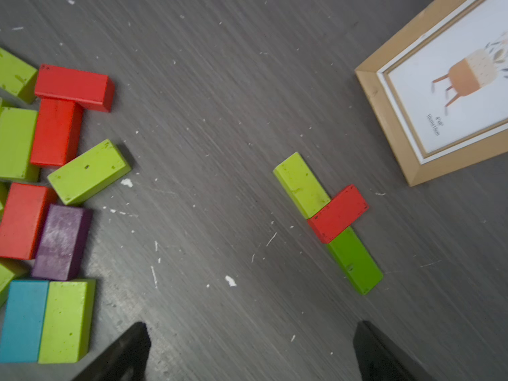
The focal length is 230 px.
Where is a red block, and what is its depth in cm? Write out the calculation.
Position in the image: (347, 206)
Opposite edges: (315, 234), (361, 194)
Apparent size = √((361 − 315)² + (234 − 194)²) = 61 px
True size ≈ 6.3 cm
Distance from the camera = focal length × true size ÷ apparent size = 230 × 6.3 ÷ 61 = 23.8 cm
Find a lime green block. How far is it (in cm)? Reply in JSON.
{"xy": [69, 301], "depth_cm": 19.3}
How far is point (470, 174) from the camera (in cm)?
27.3
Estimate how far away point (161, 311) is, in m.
0.212
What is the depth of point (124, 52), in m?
0.246
